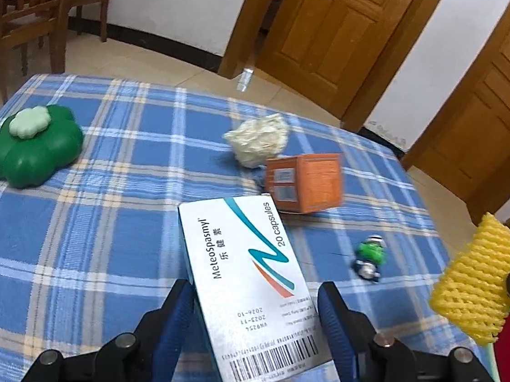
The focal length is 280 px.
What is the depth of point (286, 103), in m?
1.678
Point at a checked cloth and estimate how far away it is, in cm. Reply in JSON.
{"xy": [63, 263], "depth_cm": 14.6}
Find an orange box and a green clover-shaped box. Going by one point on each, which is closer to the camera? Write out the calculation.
Orange box: pixel (306, 183), depth ≈ 20.4 cm
Green clover-shaped box: pixel (23, 163), depth ≈ 15.0 cm
Depths: 15.0 < 20.4
Answer: green clover-shaped box
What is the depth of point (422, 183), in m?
1.730
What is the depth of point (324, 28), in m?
1.528
